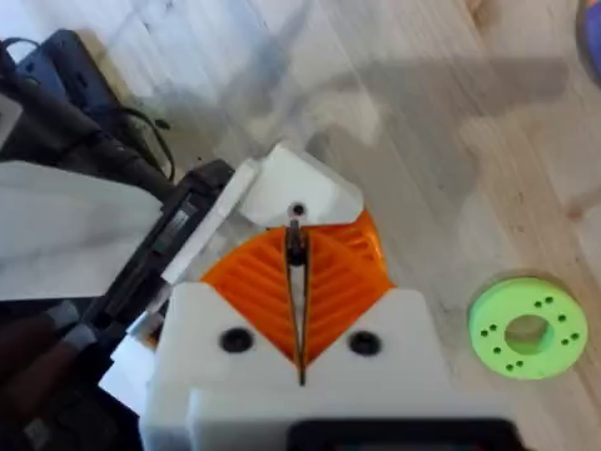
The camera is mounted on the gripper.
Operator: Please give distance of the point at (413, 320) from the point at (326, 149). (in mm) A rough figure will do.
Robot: Around 276 mm.
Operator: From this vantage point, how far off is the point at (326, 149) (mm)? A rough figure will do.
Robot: Around 386 mm.
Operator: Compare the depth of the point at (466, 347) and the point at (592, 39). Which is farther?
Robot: The point at (466, 347).
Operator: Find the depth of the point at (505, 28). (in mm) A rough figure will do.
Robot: Around 336 mm.
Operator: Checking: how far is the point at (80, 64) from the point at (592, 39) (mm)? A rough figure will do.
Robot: Around 391 mm.
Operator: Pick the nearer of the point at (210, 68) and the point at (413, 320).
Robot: The point at (413, 320).
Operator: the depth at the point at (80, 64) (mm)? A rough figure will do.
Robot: Around 392 mm.
